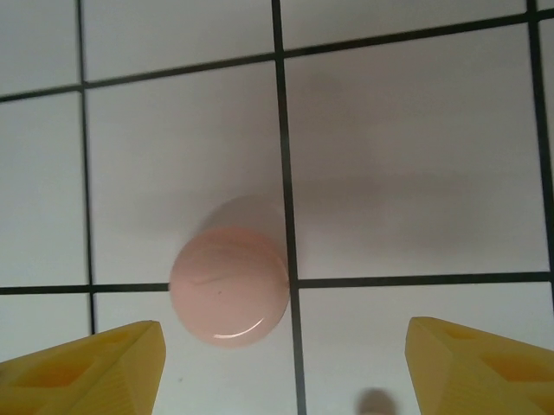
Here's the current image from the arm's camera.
teleop check: sideways distance from claw to the pale pink charging case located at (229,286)?
2.0 centimetres to the left.
